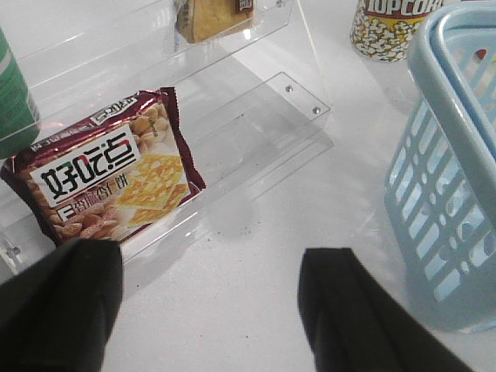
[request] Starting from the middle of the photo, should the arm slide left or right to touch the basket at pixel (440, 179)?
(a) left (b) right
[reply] (b)
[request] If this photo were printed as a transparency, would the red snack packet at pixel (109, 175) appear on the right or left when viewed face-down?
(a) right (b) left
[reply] (a)
